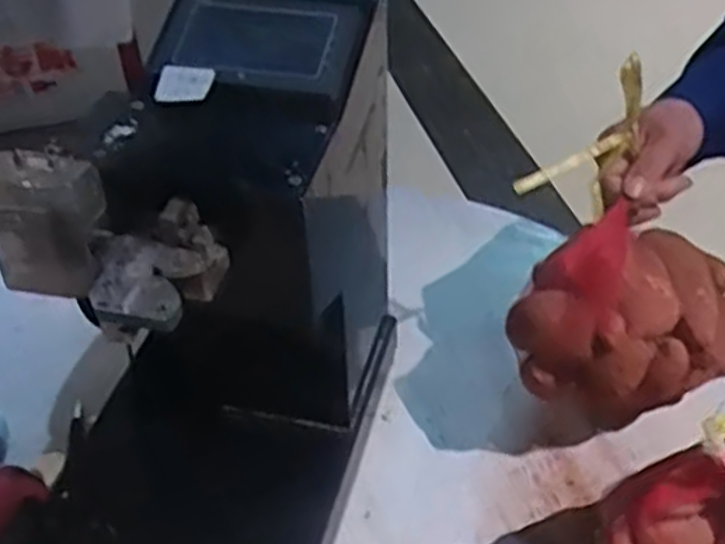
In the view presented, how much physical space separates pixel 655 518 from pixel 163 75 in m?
0.449

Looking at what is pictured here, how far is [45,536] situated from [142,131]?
0.369 metres

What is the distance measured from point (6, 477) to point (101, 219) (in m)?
0.370

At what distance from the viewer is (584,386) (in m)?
0.717

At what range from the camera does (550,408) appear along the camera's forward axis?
2.859 ft

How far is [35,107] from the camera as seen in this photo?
8.606ft

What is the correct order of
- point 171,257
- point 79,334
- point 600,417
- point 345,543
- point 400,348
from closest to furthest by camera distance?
point 171,257
point 345,543
point 600,417
point 400,348
point 79,334

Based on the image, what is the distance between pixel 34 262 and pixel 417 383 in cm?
47.2

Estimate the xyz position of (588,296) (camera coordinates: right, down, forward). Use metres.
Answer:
(0.172, 0.019, 0.669)

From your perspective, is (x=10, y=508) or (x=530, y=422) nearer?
(x=10, y=508)

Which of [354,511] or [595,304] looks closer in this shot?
[595,304]

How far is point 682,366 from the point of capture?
70.9cm

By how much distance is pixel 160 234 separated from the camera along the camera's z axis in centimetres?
56.4

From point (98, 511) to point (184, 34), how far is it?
16.17 inches

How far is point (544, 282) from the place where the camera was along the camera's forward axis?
0.724 metres

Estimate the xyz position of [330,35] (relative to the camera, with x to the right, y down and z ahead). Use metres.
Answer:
(-0.023, -0.166, 0.631)

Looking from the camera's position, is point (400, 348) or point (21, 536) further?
point (400, 348)

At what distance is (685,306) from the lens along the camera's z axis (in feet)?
2.359

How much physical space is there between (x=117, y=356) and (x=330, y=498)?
30.3 centimetres

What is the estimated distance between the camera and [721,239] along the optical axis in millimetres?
967

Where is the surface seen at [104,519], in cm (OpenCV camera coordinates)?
(-22.2, 21.3, 74.3)

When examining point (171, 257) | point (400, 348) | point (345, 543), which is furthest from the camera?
point (400, 348)

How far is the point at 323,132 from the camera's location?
58.8 centimetres
